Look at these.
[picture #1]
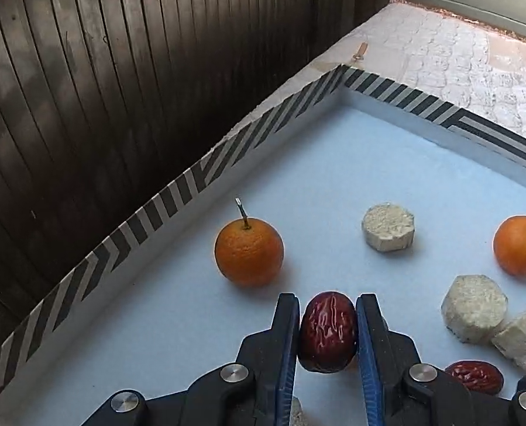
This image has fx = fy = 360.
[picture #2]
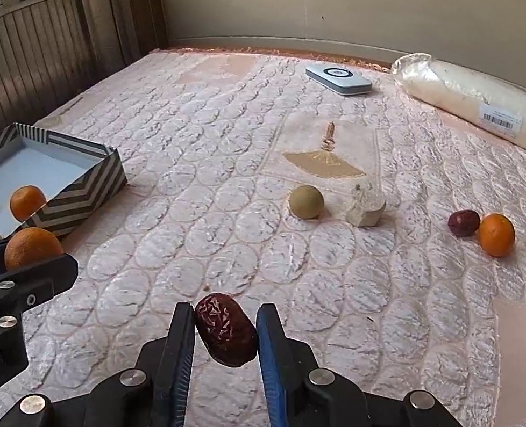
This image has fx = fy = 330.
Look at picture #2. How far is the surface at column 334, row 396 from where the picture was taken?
7.0 cm.
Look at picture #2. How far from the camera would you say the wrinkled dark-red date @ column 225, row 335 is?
10.5 cm.
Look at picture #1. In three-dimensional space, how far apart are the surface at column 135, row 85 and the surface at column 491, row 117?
32.7 cm.
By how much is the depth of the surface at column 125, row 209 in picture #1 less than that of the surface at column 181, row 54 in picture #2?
24.2 cm.
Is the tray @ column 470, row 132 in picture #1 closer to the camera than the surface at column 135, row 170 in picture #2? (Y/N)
Y.
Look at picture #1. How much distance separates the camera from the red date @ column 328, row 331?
10.5 cm.
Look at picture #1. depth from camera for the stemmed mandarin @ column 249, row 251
15.7 cm.
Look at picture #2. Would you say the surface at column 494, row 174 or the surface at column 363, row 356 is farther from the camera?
The surface at column 494, row 174.
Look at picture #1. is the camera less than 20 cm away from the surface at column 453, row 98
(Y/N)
N.
